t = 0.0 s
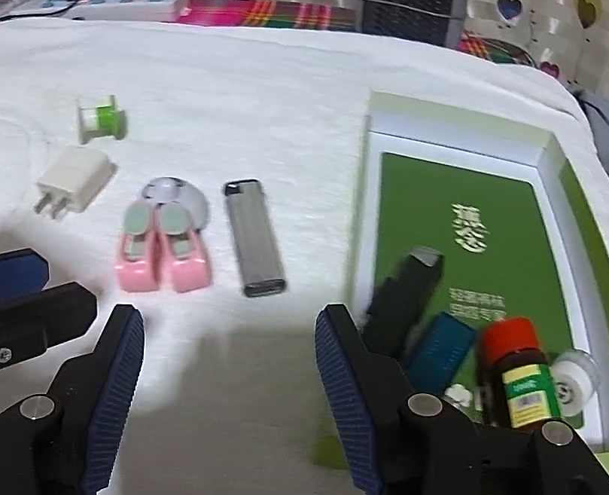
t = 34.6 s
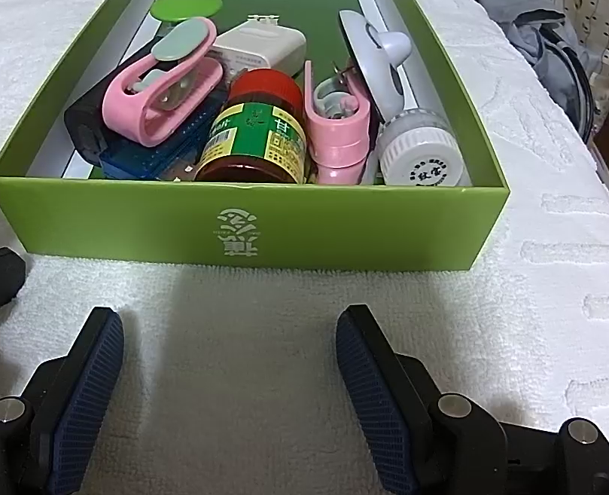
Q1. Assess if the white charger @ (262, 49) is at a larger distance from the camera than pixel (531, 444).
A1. yep

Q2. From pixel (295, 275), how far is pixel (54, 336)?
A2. roughly 7.4 cm

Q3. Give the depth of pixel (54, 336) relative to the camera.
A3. roughly 11.9 cm

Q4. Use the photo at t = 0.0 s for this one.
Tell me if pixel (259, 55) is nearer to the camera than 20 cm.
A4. nope

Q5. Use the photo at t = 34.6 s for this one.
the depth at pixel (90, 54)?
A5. roughly 16.8 cm

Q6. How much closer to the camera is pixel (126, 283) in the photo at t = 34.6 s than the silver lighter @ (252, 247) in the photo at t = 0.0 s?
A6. 10.7 cm

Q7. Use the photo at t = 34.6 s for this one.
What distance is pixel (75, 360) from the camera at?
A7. roughly 8.8 cm

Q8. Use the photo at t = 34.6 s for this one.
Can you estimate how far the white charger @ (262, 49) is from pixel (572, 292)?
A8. roughly 14.5 cm

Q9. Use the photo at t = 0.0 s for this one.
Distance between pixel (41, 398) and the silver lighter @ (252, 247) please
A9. roughly 16.9 cm

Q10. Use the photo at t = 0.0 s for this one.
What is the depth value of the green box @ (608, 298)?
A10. roughly 20.9 cm

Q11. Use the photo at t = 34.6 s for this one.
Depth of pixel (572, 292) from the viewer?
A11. roughly 13.7 cm

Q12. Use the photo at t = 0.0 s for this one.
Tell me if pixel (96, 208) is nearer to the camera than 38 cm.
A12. yep

